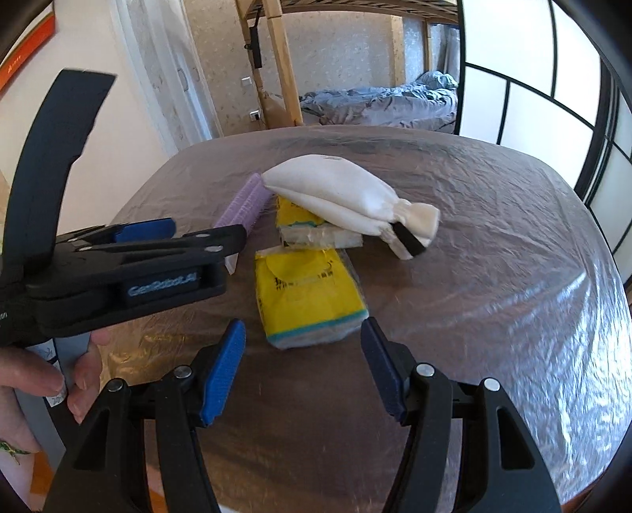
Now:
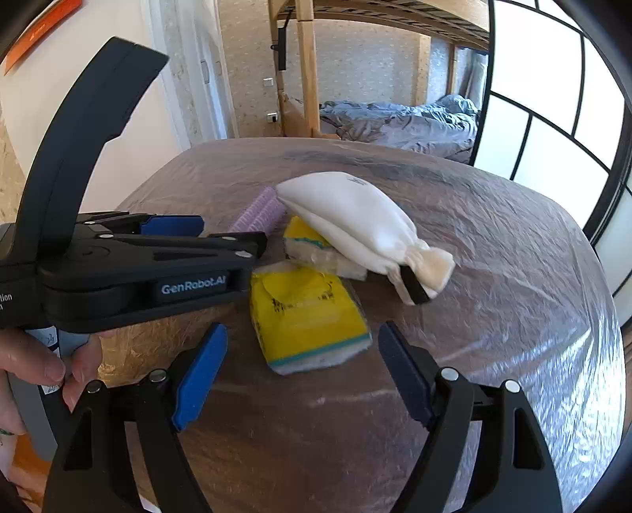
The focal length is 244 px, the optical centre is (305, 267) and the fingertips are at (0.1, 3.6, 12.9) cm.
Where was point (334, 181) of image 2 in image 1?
[314, 162]
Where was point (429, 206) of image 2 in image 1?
[407, 172]
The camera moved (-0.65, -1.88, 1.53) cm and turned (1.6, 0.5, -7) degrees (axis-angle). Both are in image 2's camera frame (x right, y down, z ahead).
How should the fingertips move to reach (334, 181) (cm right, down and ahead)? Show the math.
Same point in image 1: (314, 162)
Lens distortion: too large to triangulate
Depth by eye ~ 13.2 cm
Right of the camera ~ 1.7 cm
Down from the camera ~ -4.9 cm
Offset = (right, down, depth) - fingertips = (1.7, -4.9, 13.2) - (0.1, 3.6, 12.9) = (1.6, -8.5, 0.3) cm
Between the fingers? no
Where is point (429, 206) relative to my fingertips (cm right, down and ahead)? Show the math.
Same point in image 1: (407, 172)
Lens distortion: significant, but it mostly cancels in the depth
With the camera's turn undone = (407, 172) rotated by (-1.6, -0.5, 7) degrees = (414, 193)
Shift in x = 414 - 429 = -15 px
Pixels from centre = 414 - 305 = 109 px
Depth = (focal length * move right - pixels from centre * move ahead) / shift = (244 * (-0.65) - 109 * 1.53) / (-15) = (-158.6 - 166.77) / (-15) = -325.37 / (-15) = 21.7 cm
Right of the camera ~ 12.5 cm
Down from the camera ~ -6.1 cm
Offset = (right, down, depth) - fingertips = (12.5, -6.1, 21.7) - (0.1, 3.6, 12.9) = (12.4, -9.7, 8.8) cm
Between the fingers? no
